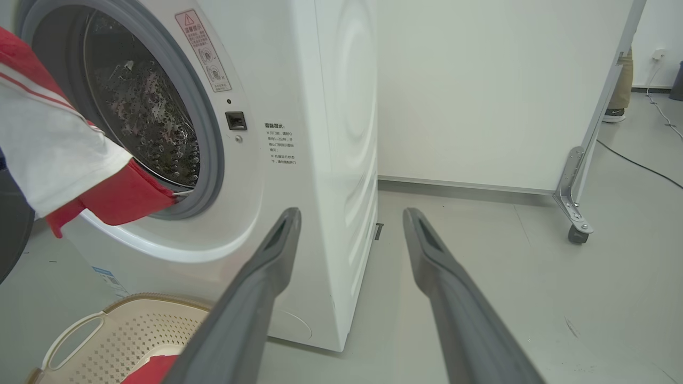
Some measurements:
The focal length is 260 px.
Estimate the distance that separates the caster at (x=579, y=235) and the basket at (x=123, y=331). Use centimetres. About 115.9 centimetres.
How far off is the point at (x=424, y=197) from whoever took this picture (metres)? About 1.028 metres.
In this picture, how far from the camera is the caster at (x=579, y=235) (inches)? About 28.4 inches.
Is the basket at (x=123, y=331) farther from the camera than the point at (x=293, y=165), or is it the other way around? The basket at (x=123, y=331).
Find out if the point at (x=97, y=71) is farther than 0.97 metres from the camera Nope.
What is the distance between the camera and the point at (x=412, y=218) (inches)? About 4.3 inches.
